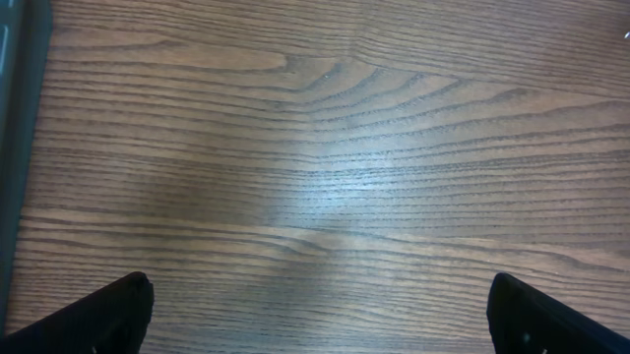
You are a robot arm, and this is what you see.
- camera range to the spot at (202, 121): 8.8 inches
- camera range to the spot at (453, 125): 9.5 inches
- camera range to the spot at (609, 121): 10.0 inches
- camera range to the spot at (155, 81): 8.7 inches
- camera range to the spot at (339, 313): 8.8 inches
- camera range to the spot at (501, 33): 9.8 inches
